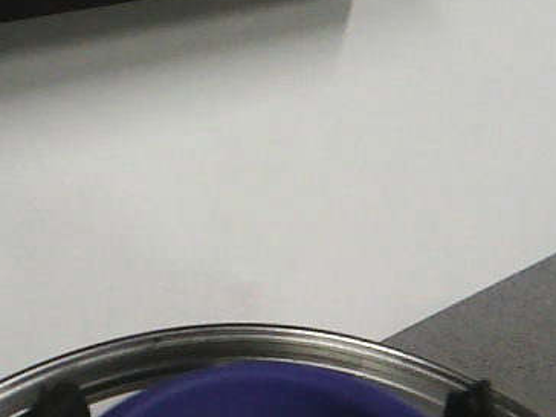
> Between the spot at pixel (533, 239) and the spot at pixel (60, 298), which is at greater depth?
the spot at pixel (533, 239)
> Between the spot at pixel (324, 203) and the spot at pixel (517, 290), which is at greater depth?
the spot at pixel (517, 290)
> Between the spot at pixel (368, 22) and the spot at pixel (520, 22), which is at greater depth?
the spot at pixel (520, 22)
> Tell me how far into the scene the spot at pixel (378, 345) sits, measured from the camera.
~18.3 cm
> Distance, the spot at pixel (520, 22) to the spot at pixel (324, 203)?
~22.2 cm
